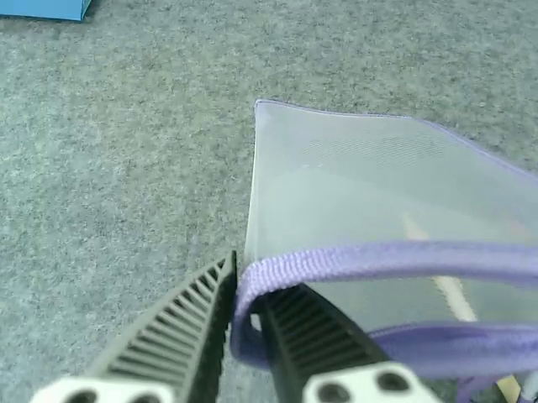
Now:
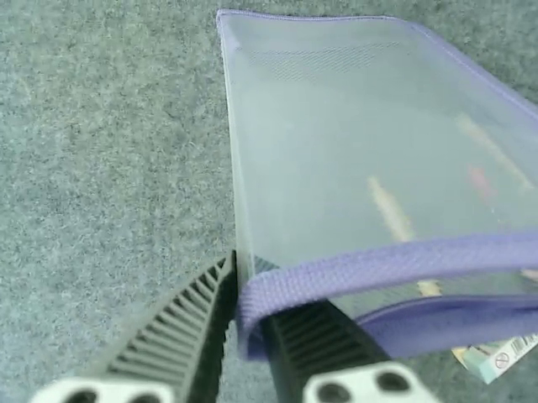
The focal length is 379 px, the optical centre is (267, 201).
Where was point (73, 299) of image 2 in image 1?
[97, 321]
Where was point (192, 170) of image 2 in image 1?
[231, 201]
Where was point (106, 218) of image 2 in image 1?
[144, 242]
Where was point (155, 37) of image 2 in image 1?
[211, 97]
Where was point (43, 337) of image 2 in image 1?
[57, 361]
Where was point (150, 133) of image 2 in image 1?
[197, 169]
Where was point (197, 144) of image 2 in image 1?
[239, 179]
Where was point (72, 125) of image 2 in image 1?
[130, 160]
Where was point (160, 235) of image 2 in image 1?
[194, 261]
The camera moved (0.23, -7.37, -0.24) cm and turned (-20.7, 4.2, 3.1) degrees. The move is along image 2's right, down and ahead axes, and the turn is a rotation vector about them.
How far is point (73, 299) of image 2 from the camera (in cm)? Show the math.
In image 1: (97, 321)
Lens distortion: small
Without the rotation = (97, 321) rotated by (20.7, -4.2, -3.1) degrees = (75, 191)
Shift in y = 191 - 299 = -108 px
Pixels from centre = 191 - 201 = -10 px
Depth = (focal length · move down - pixels from centre · move ahead) / shift = (379 · (-7.37) - (-10) · (-0.24)) / (-108) = (-2793.23 - 2.4) / (-108) = -2795.63 / (-108) = 25.9 cm
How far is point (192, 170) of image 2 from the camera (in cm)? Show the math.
In image 1: (231, 201)
Lens distortion: small
Without the rotation = (231, 201) rotated by (20.7, -4.2, -3.1) degrees = (195, 60)
Shift in y = 60 - 170 = -110 px
Pixels from centre = 60 - 201 = -141 px
Depth = (focal length · move down - pixels from centre · move ahead) / shift = (379 · (-7.37) - (-141) · (-0.24)) / (-110) = (-2793.23 - 33.84) / (-110) = -2827.07 / (-110) = 25.7 cm
